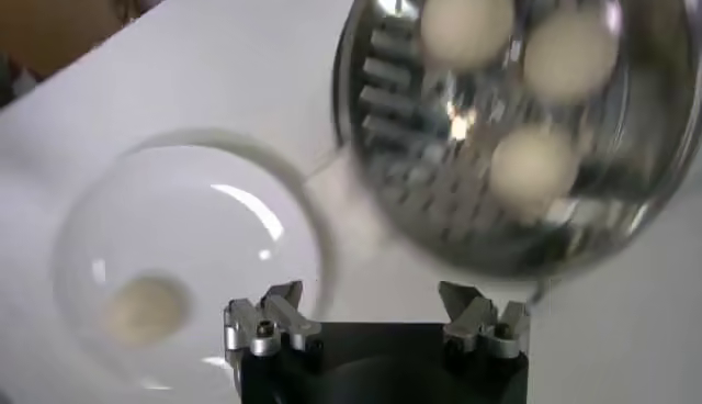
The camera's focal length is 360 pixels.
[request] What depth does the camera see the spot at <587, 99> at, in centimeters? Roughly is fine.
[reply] 31 centimeters
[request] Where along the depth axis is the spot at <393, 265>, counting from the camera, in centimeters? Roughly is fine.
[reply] 50 centimeters
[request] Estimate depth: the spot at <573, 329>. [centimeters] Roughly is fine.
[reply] 49 centimeters
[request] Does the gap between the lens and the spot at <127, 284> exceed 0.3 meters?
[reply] yes
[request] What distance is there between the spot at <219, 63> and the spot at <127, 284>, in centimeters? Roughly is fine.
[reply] 30 centimeters
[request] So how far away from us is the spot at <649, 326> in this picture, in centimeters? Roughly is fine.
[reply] 49 centimeters
